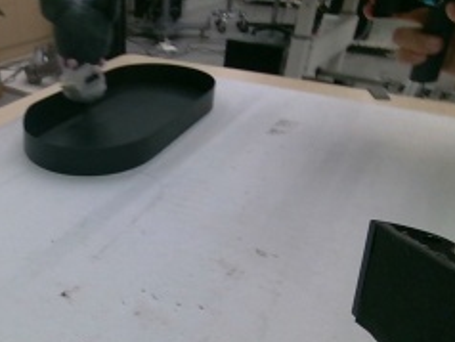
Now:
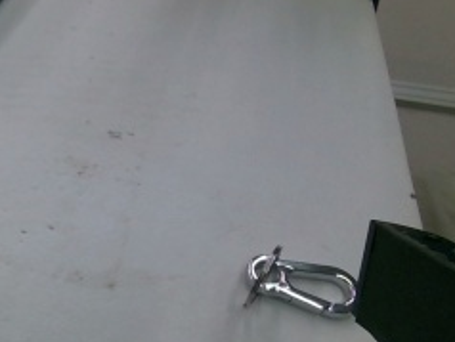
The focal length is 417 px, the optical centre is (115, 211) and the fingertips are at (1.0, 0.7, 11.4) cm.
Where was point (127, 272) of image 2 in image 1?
out of view
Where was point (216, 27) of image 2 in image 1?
[356, 187]
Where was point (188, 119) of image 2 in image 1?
[325, 255]
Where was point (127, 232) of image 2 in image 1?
[265, 327]
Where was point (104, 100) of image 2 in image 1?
[254, 225]
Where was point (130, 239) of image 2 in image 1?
[267, 334]
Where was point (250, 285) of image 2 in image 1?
out of view
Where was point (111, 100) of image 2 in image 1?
[260, 226]
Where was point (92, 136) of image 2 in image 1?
[242, 249]
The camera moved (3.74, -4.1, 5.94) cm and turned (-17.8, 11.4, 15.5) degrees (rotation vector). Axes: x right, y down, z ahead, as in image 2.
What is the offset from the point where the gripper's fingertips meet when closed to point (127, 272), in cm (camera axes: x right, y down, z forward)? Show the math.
Match in image 1: out of view, so can't triangulate
Depth by eye ≈ 19.7 cm
Right of the camera = (x - centre x) × depth / focal length = (127 - 115) × 19.7 / 417 = 0.6 cm
Down from the camera = (y - centre y) × depth / focal length = (272 - 211) × 19.7 / 417 = 2.9 cm
Offset = (right, down, depth) - fingertips = (0.6, 2.9, 19.7) - (1.0, 0.7, 11.4) = (-0.4, 2.2, 8.3) cm
Between the fingers? no
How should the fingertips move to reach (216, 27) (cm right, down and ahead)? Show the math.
Match in image 1: (356, 187)
Lens distortion: small, but the shift is too small to rely on once the turn is undone
Depth by eye ≈ 31.4 cm
Right of the camera ≈ 7.7 cm
Down from the camera ≈ -14.0 cm
Offset = (right, down, depth) - fingertips = (7.7, -14.0, 31.4) - (1.0, 0.7, 11.4) = (6.7, -14.7, 20.0) cm
Between the fingers? no
